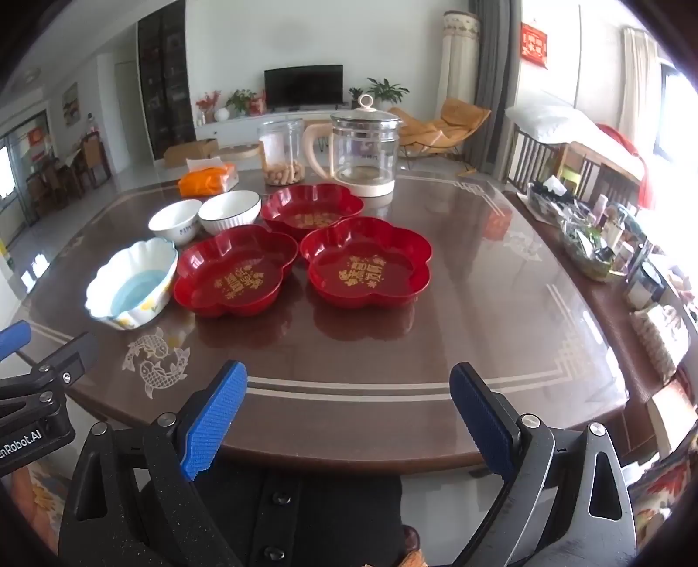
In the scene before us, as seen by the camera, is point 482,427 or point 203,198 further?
point 203,198

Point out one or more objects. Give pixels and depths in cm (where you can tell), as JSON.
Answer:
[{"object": "clear snack jar", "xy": [282, 153]}, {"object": "orange tissue pack", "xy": [208, 180], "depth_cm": 56.6}, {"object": "glass kettle", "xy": [364, 148]}, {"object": "cluttered sideboard", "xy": [598, 244]}]

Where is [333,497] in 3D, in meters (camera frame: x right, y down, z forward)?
(-0.011, 0.192, 0.193)

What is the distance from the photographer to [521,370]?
25.9cm

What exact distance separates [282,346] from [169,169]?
3.35m

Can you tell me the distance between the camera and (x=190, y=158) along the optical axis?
238.1 cm

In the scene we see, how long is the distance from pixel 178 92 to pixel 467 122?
3.17 meters

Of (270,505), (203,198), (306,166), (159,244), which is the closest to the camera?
(270,505)

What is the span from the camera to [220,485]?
187mm

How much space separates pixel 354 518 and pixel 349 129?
1.981 feet

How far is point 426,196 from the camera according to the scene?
1.894 ft

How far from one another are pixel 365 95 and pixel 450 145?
5.519ft

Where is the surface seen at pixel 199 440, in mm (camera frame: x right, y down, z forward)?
(-44, 46, 63)

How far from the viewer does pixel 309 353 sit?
28.2 centimetres

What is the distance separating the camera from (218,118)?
2401 mm

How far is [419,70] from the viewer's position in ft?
6.79

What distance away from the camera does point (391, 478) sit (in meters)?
0.21

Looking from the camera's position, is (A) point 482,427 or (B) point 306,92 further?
(B) point 306,92
